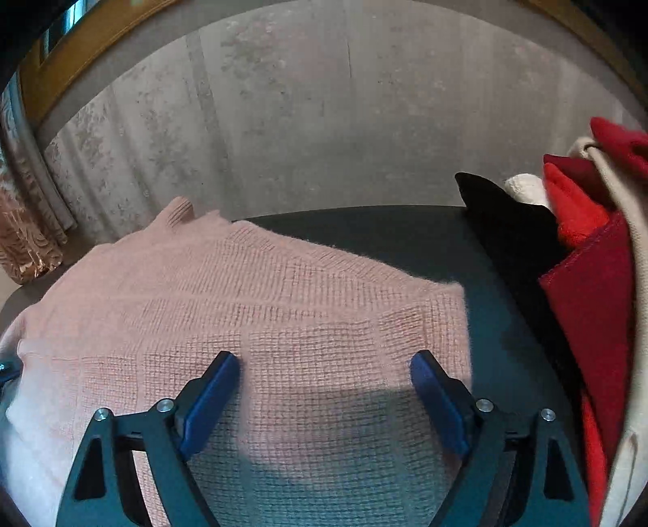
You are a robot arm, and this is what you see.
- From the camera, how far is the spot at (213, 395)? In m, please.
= 0.088
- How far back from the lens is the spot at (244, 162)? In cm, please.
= 30.8
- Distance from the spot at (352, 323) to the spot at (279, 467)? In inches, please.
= 3.4
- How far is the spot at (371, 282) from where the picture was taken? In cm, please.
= 15.7
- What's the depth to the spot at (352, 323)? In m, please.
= 0.139
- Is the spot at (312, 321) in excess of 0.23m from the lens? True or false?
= false
